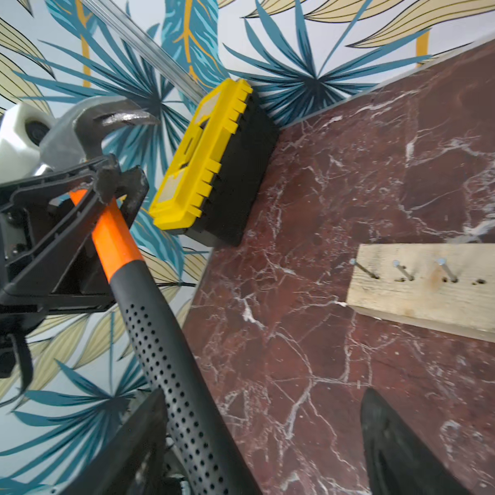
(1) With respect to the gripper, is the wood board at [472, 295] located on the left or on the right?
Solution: Right for the wood board at [472, 295].
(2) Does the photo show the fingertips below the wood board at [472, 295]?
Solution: Yes.
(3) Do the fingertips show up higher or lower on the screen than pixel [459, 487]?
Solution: In the photo, the fingertips appear higher than pixel [459, 487].
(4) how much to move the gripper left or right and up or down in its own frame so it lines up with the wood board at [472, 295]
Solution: Go 19.7 cm to the right and 6.9 cm down.
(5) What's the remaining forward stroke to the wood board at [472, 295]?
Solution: Close to 15.2 cm.
